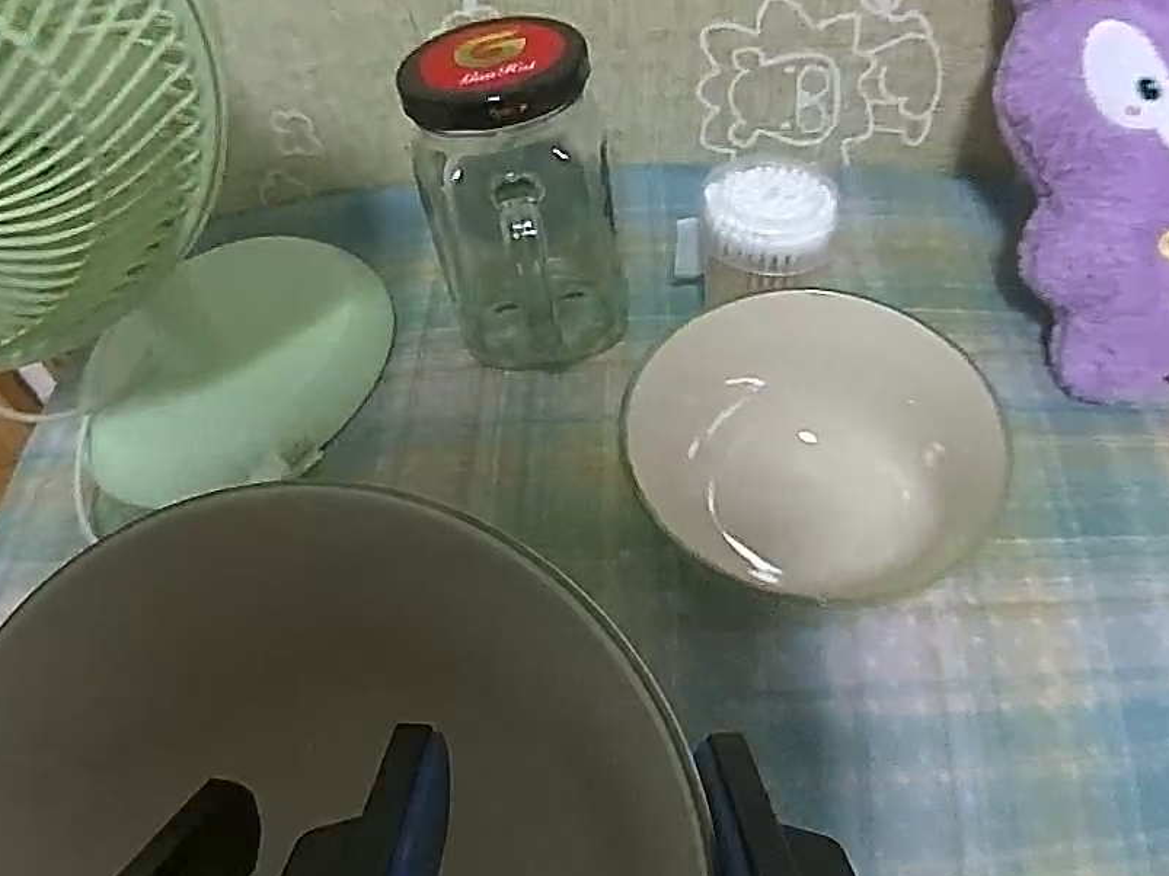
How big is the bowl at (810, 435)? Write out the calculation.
Physical size ~ 11.0 cm
Opposite edges: (815, 290), (815, 598)
Size in the image = 598 - 290 = 308 px
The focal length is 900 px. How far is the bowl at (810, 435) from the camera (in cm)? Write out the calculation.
Depth = focal length * physical size / size in the image = 900 * 11.0 / 308 = 32.1 cm
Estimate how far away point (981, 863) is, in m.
0.26
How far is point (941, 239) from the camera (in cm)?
41.3
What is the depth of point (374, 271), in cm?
45.0
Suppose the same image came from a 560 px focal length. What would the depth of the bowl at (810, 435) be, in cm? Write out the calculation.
Depth = focal length * physical size / size in the image = 560 * 11.0 / 308 = 20.0 cm
